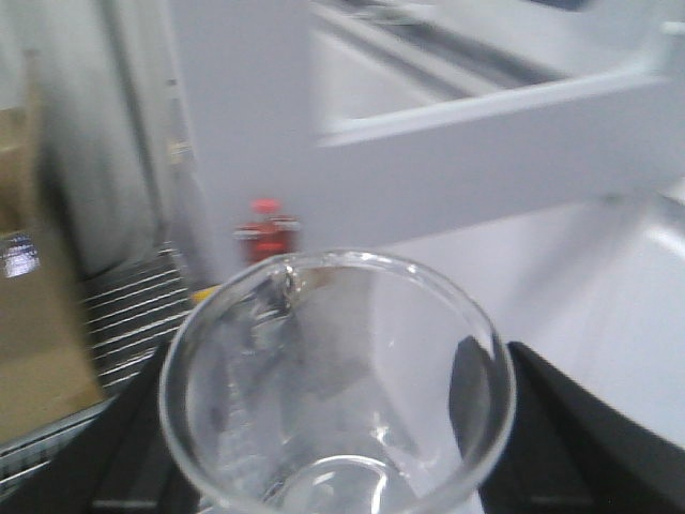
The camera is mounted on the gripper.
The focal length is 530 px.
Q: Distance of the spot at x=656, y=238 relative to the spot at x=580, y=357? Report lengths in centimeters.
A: 19.1 centimetres
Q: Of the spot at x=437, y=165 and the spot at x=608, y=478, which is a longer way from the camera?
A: the spot at x=437, y=165
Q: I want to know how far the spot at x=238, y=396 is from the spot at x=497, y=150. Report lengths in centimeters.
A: 30.6 centimetres
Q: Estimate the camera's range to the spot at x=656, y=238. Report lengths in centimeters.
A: 46.3 centimetres
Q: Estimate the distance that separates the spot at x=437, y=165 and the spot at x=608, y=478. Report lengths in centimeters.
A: 30.5 centimetres
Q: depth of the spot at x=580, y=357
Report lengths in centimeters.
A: 60.0 centimetres
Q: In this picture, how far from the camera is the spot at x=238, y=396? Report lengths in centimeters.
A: 10.9 centimetres
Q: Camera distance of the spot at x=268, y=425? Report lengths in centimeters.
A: 11.4 centimetres
